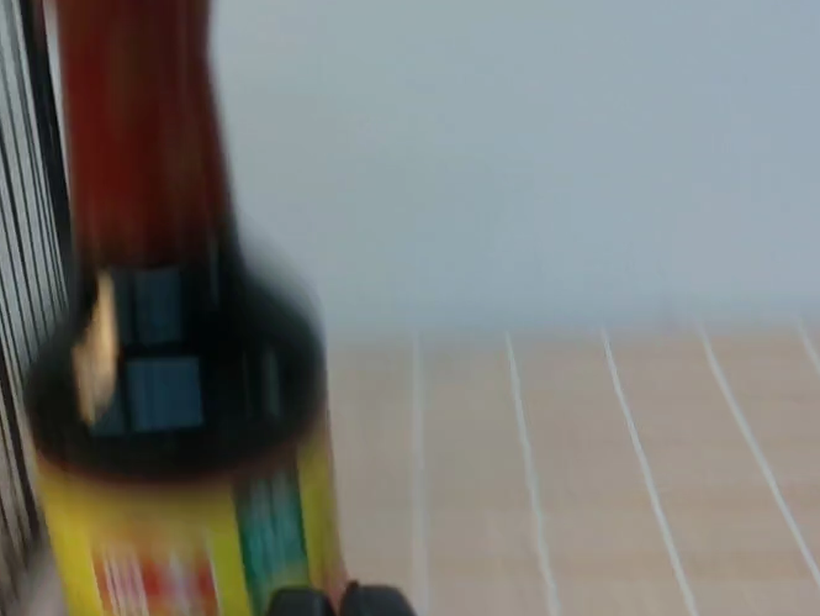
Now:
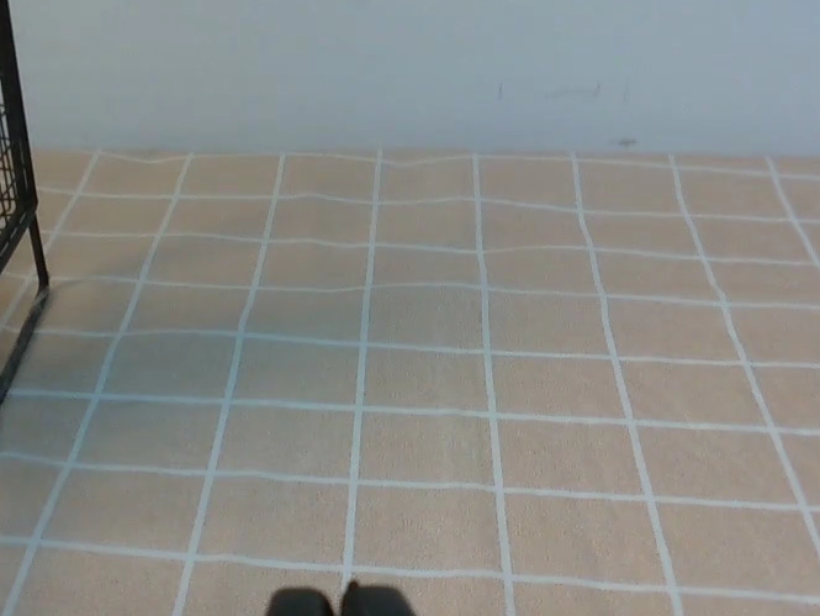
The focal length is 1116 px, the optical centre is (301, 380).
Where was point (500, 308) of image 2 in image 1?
[552, 496]
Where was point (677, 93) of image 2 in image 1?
[699, 277]
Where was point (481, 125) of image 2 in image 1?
[518, 323]
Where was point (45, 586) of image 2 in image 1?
out of view
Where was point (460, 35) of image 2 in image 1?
[488, 247]
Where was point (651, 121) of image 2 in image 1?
[679, 305]
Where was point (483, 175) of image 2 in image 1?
[526, 370]
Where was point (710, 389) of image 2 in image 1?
[764, 559]
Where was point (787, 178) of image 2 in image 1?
[818, 344]
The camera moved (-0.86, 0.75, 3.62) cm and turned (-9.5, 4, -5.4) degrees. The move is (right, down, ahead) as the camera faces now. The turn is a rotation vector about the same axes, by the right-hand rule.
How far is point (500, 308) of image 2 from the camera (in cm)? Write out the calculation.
Match in image 1: (552, 496)
Lens distortion: small
Corrected for the turn = (552, 496) rotated by (9.5, -4, 5.4) degrees = (467, 329)
Parallax in x = 467 − 500 = -33 px
Pixels from centre = 467 − 301 = 166 px
Depth = (focal length × move right − pixels from centre × move ahead) / parallax = (1116 × (-0.86) − 166 × 3.62) / (-33) = (-959.76 − 600.92) / (-33) = -1560.68 / (-33) = 47.3 cm
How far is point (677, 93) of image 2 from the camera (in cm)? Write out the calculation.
Match in image 1: (699, 277)
Lens distortion: small
Corrected for the turn = (699, 277) rotated by (9.5, -4, 5.4) degrees = (639, 125)
Parallax in x = 639 − 677 = -38 px
Pixels from centre = 639 − 301 = 338 px
Depth = (focal length × move right − pixels from centre × move ahead) / parallax = (1116 × (-0.86) − 338 × 3.62) / (-38) = (-959.76 − 1223.56) / (-38) = -2183.32 / (-38) = 57.5 cm
